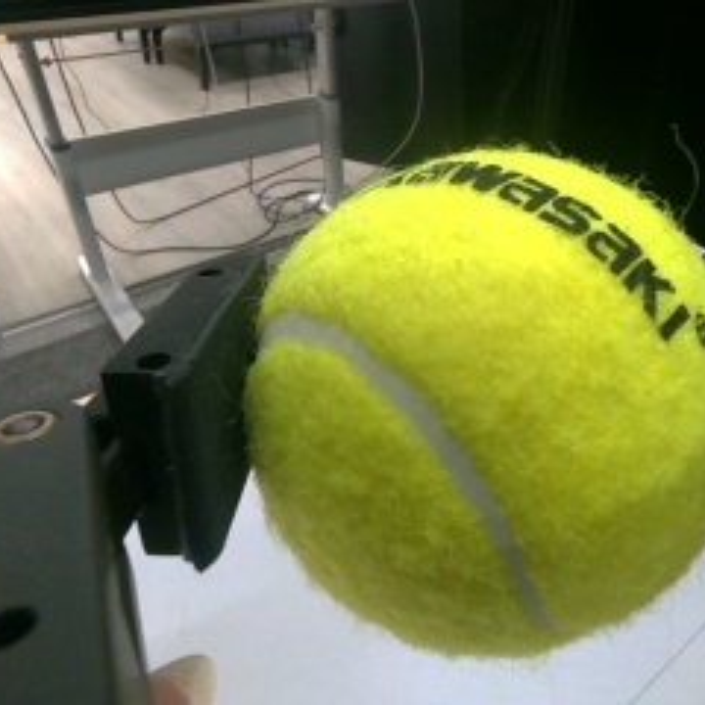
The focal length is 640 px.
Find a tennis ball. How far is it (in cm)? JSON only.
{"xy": [497, 398], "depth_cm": 5.6}
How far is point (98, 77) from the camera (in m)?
3.229
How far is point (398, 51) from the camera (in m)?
1.893
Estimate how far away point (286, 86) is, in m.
3.230
